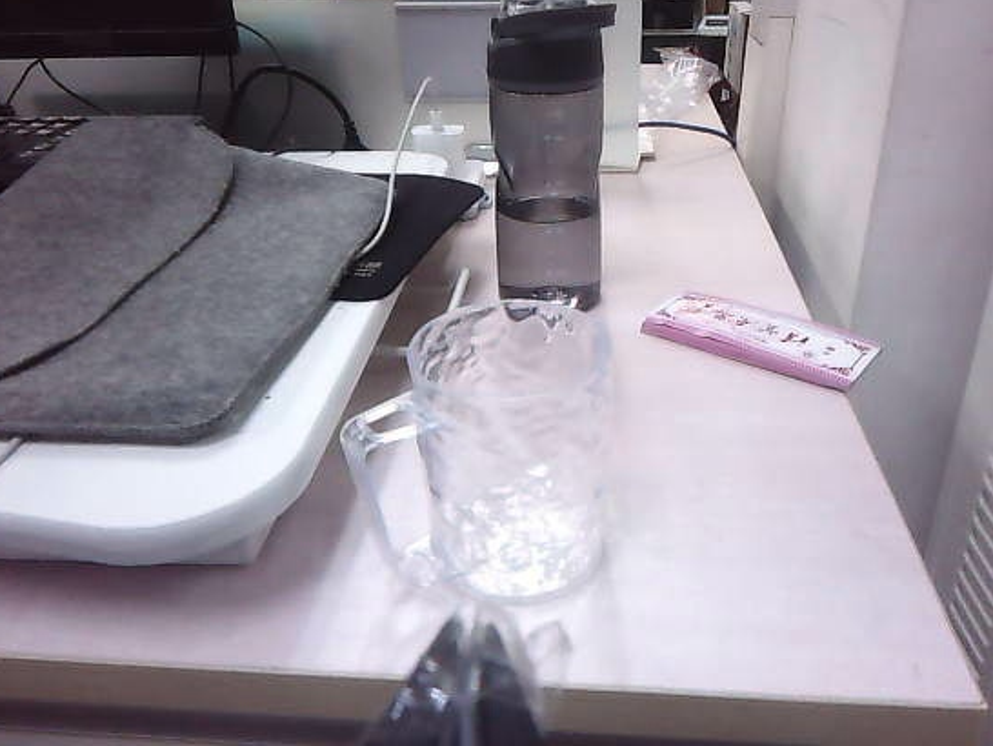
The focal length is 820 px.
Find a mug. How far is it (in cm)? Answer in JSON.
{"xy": [501, 452], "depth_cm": 29.7}
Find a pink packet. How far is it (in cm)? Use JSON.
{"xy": [762, 341], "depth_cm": 49.2}
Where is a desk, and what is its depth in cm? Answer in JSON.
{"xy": [748, 564], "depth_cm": 34.1}
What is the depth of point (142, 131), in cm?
53.8
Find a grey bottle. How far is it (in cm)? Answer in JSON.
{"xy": [550, 146], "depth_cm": 49.5}
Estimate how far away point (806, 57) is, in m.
0.725
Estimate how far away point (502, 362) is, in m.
0.352
